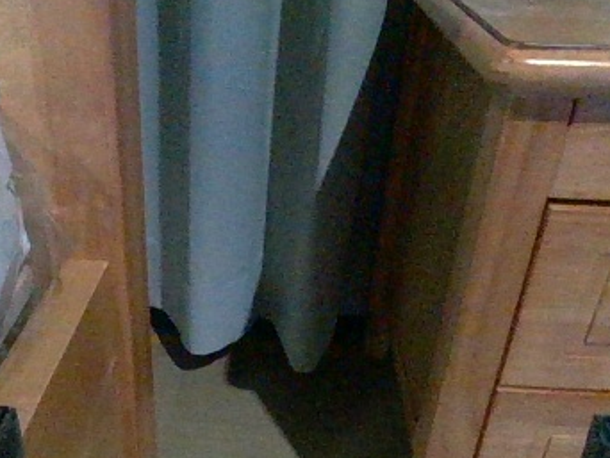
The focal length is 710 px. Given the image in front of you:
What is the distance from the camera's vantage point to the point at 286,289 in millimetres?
883

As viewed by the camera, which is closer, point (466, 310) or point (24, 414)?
point (24, 414)

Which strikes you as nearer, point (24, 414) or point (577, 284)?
point (24, 414)

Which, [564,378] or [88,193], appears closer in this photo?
[88,193]

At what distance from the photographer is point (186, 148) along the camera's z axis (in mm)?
778

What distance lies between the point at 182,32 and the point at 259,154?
6.13 inches

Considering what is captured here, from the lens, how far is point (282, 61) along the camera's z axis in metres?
0.778

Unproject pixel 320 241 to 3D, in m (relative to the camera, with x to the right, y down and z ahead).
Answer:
(0.016, 0.015, 0.826)

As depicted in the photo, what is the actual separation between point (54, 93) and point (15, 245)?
7.3 centimetres

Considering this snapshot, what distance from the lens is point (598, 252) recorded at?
0.461 meters

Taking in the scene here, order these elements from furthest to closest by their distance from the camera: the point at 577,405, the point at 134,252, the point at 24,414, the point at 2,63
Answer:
the point at 577,405
the point at 134,252
the point at 2,63
the point at 24,414

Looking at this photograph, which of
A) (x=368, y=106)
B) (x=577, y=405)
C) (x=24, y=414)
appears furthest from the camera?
(x=368, y=106)

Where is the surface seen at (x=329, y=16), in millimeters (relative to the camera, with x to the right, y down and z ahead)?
(21, -203, 709)

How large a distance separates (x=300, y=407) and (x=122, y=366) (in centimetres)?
49.6

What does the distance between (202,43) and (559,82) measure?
41.0cm

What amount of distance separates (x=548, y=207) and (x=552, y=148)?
0.040m

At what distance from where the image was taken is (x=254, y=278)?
0.882 meters

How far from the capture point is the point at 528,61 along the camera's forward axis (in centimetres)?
39.1

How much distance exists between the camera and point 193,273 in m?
0.845

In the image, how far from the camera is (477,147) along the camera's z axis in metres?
0.473

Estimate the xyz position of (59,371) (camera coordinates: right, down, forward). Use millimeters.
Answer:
(-101, 59, 283)

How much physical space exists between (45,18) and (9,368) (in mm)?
153

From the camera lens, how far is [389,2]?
0.735 m
